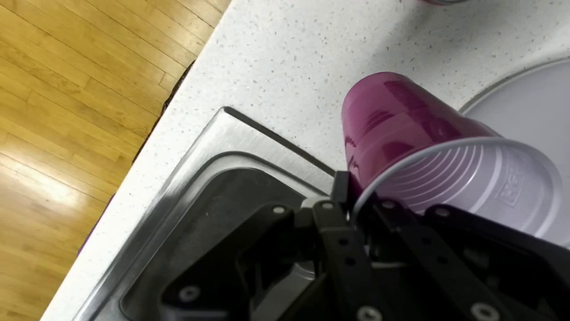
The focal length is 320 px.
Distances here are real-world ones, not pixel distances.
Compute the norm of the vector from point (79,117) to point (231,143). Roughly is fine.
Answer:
approx. 47 inches
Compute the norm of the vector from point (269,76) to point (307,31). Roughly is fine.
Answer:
approx. 2 inches
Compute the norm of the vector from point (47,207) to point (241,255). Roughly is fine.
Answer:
approx. 69 inches
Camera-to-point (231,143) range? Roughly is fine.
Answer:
approx. 14 inches
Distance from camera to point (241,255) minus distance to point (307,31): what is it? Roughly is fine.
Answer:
approx. -8 inches
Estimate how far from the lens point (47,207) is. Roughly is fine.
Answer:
approx. 58 inches
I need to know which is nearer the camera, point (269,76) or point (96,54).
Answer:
point (269,76)
